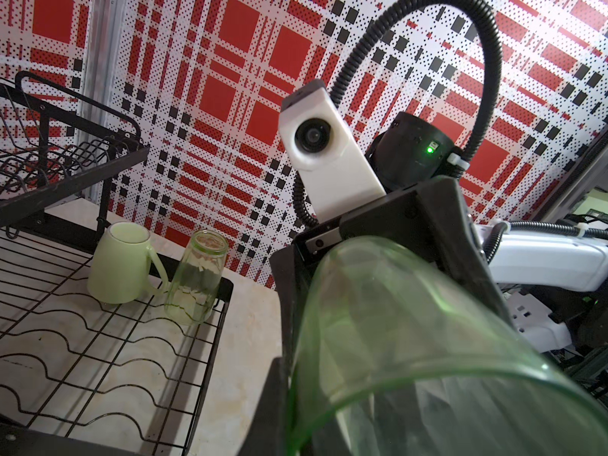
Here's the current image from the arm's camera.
Operator: The spot at pixel 352,21 vs the spot at pixel 319,181: how much deeper into the scene is the first?
Robot: 0.334 m
Operator: depth from camera for the pale-green mug @ 116,268
Robot: 0.375 m
Operator: Please tell me the depth of the spot at pixel 40,78 as seen from the camera.
Robot: 0.377 m
Operator: What's the distance to the spot at pixel 319,130 from the camera position?
Robot: 0.148 m
Operator: What is the depth value of the spot at pixel 235,75?
Robot: 0.544 m
Operator: The spot at pixel 135,195 is how far from the camera?
Robot: 0.662 m
